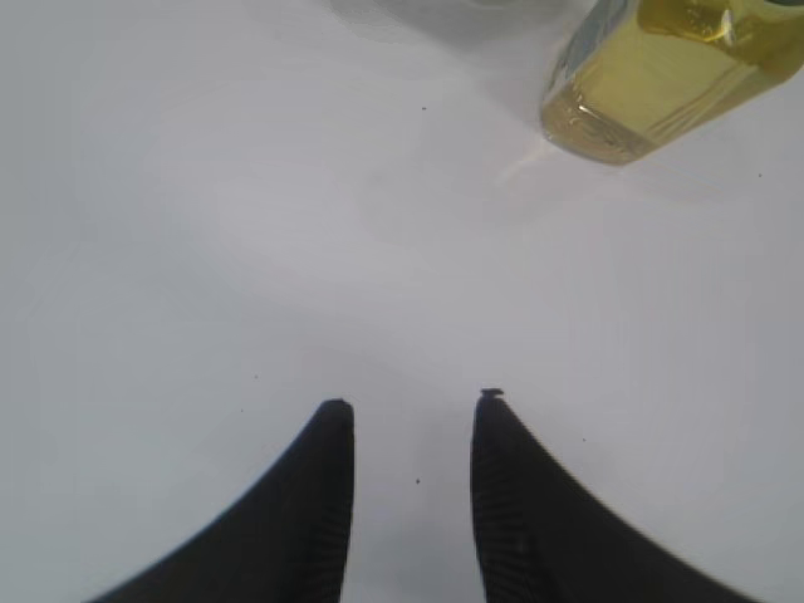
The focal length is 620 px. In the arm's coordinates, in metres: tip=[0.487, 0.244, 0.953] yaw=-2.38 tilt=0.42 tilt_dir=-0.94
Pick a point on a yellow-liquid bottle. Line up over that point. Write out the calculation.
Yellow-liquid bottle: at (651, 68)
Spot straight below the gripper: (386, 361)
Offset right in the picture ≈ 0.093 m
Offset up in the picture ≈ 0.115 m
Picture right, in the arm's axes = (cos(yaw), sin(yaw)) = (cos(-2.38), sin(-2.38)) = (-0.724, -0.690)
Picture up, in the arm's axes = (-sin(yaw), cos(yaw)) = (0.690, -0.724)
Move = offset right × picture right + offset up × picture up = 0.093 × (-0.724, -0.690) + 0.115 × (0.690, -0.724) = (0.012, -0.147) m
Goal = tip + move = (0.487, 0.244) + (0.012, -0.147) = (0.499, 0.097) m
Length of the move = √(0.012² + (-0.147)²) = 0.147 m
Lined up to begin with (within 0.02 m)? 0.147 ≥ 0.02, so no
